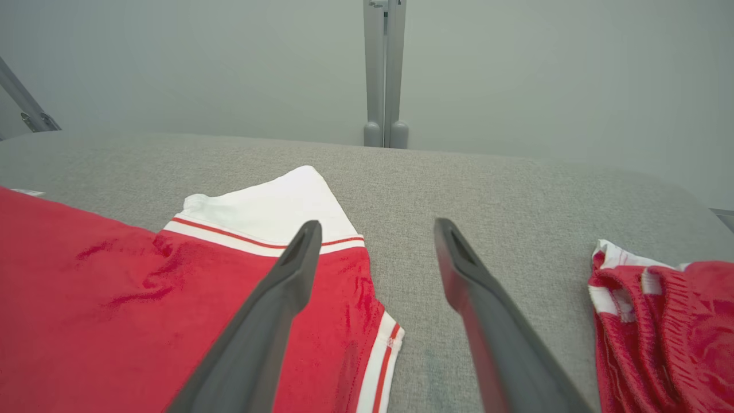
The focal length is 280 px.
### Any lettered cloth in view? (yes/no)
no

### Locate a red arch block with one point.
can't see any red arch block

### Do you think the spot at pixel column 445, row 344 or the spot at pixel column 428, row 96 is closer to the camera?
spot at pixel column 445, row 344

